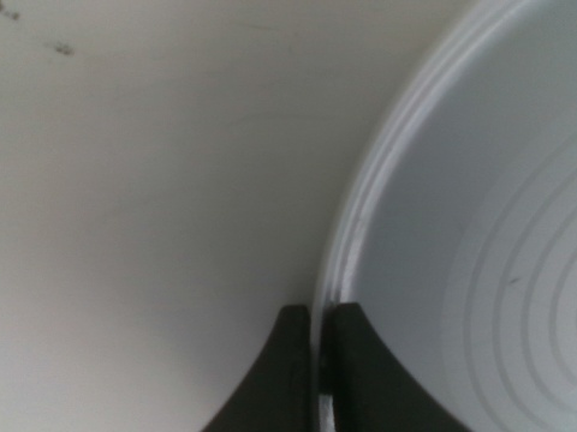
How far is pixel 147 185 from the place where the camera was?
4.09 inches

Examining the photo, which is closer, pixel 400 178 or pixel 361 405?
pixel 361 405

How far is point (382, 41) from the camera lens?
10.5cm

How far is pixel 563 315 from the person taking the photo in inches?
4.92

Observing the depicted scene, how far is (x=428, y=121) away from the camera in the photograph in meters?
0.110

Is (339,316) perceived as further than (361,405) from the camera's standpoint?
Yes

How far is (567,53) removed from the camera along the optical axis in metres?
0.110

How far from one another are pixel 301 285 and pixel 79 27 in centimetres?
6.3

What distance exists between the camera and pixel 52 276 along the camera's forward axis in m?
0.107

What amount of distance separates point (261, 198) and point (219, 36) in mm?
31

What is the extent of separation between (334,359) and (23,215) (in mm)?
64

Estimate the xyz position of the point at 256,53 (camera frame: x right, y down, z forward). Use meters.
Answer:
(-0.006, -0.030, 0.099)

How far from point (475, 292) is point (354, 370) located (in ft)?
0.148

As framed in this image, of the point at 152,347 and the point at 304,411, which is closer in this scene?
the point at 304,411

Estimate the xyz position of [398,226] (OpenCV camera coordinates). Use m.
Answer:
(0.024, 0.002, 0.116)

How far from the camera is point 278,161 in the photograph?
0.350ft

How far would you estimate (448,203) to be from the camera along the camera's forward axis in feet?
0.379

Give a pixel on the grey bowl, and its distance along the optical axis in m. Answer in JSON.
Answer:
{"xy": [523, 240], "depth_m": 0.119}
